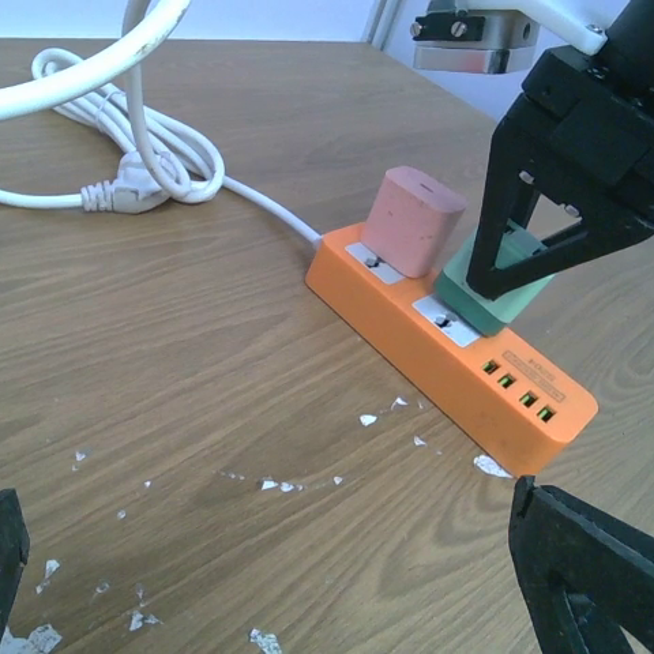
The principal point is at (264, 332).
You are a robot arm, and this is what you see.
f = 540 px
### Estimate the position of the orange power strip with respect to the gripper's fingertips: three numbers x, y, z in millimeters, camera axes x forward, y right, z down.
[146, 106, -7]

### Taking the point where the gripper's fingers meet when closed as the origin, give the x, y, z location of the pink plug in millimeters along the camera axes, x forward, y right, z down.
[165, 72, -90]

